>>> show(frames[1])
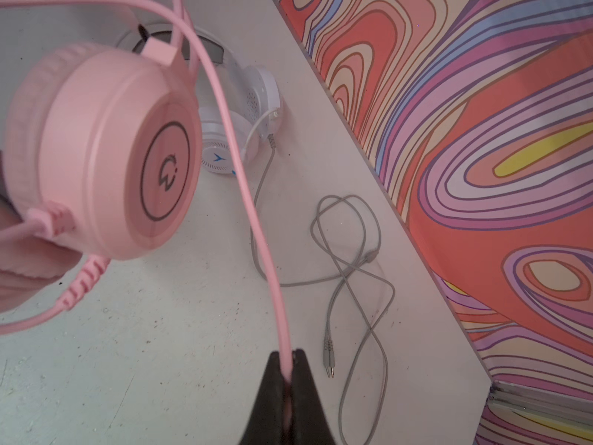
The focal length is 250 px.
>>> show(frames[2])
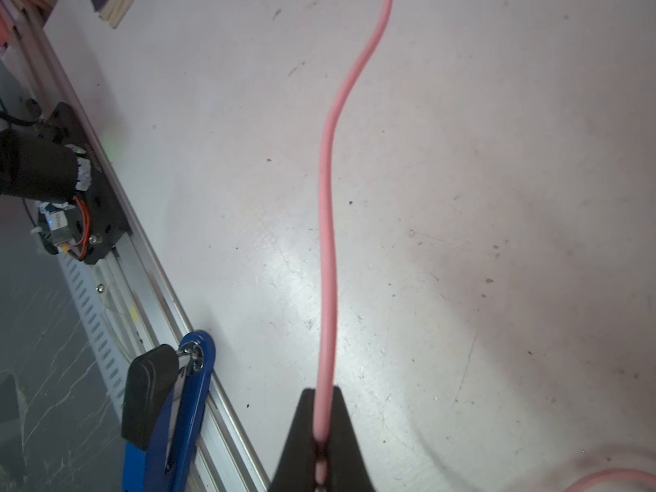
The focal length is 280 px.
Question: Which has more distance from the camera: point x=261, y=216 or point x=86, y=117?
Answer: point x=86, y=117

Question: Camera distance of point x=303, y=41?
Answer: 9.2 inches

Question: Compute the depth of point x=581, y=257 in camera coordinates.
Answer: 6.4 inches

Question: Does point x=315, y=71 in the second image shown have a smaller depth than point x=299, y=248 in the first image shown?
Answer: yes

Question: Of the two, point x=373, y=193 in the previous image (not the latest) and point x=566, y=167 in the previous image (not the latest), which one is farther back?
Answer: point x=373, y=193 in the previous image (not the latest)

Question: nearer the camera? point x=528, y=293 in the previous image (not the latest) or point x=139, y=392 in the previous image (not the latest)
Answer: point x=139, y=392 in the previous image (not the latest)

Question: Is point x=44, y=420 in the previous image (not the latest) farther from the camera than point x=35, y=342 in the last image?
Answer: no

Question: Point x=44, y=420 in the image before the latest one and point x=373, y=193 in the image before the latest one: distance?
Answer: 21.6 inches

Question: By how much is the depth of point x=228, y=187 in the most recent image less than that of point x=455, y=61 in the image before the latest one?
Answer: 6.2 inches

